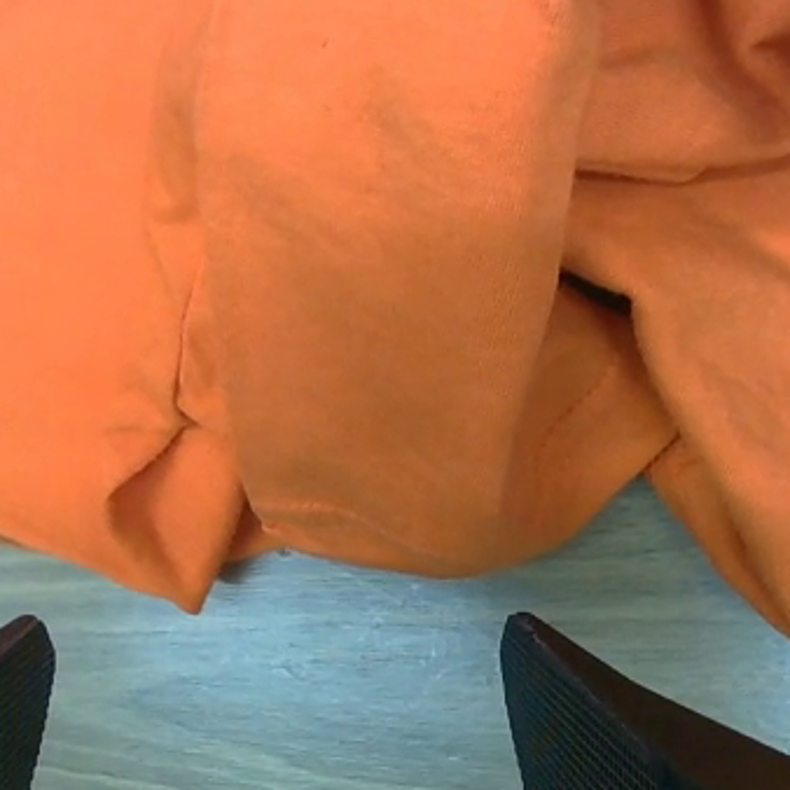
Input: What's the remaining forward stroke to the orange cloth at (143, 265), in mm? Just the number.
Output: 98
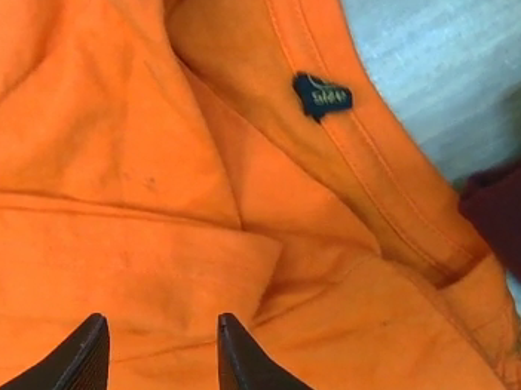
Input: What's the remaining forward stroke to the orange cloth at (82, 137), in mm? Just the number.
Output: 81
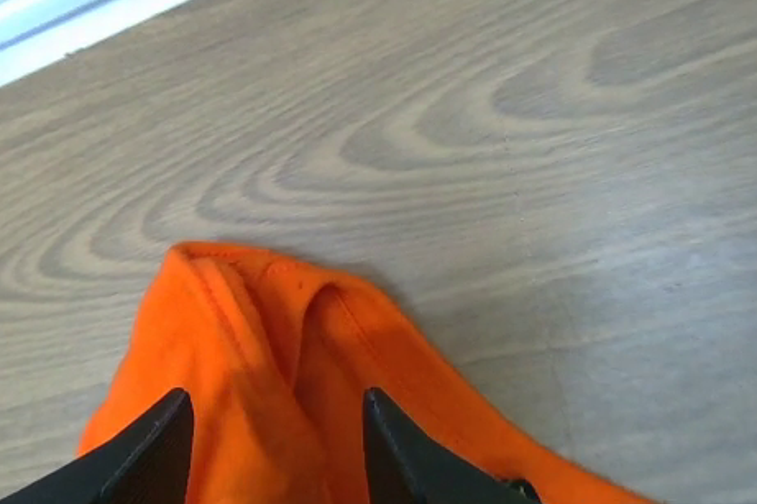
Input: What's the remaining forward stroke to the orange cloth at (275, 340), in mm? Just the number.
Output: 28
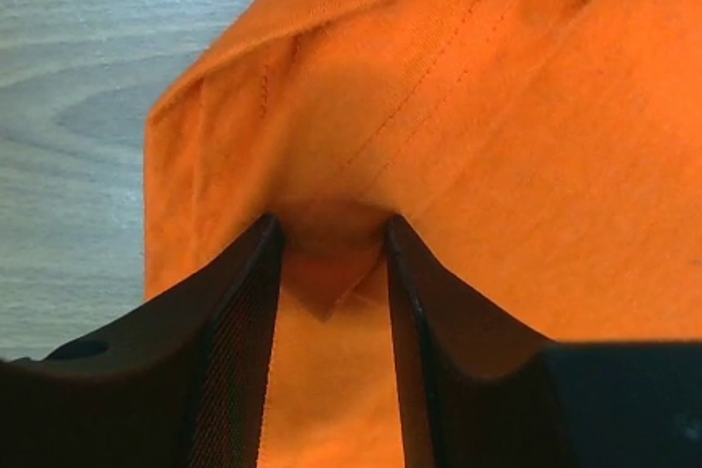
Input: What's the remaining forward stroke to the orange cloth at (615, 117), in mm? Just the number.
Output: 14
